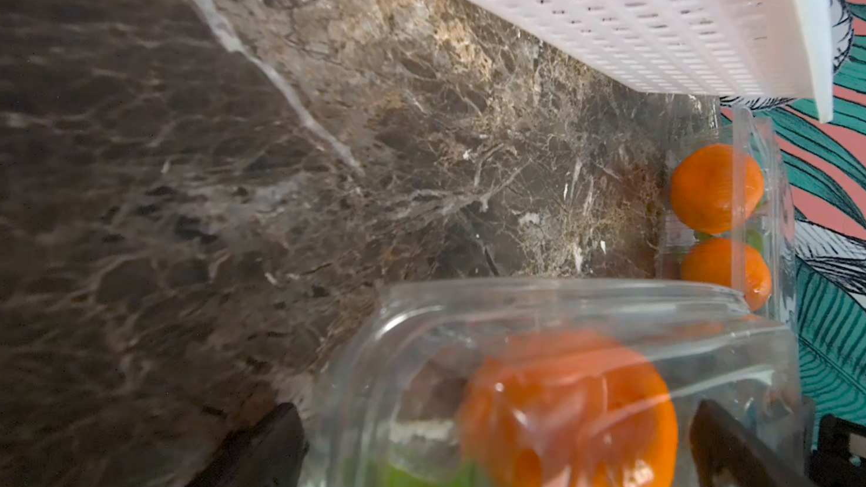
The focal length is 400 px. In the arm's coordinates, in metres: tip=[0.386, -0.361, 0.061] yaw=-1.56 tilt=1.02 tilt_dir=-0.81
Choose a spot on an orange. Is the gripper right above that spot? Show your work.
Orange: at (704, 266)
Spot straight below the gripper: (392, 389)
Offset right in the picture ≈ 0.256 m
Offset up in the picture ≈ 0.031 m
Picture right, in the arm's axes = (cos(yaw), sin(yaw)) = (cos(-1.56), sin(-1.56)) = (0.011, -1.000)
Picture up, in the arm's axes = (-sin(yaw), cos(yaw)) = (1.000, 0.011)
Move = offset right * picture right + offset up * picture up = 0.256 * (0.011, -1.000) + 0.031 * (1.000, 0.011) = (0.034, -0.256) m
New position = tip + move = (0.386, -0.361) + (0.034, -0.256) = (0.420, -0.617) m
Distance to move = sqrt(0.034^2 + (-0.256)^2) = 0.258 m
Lined up (within 0.02 m)? 0.258 >= 0.02, so no
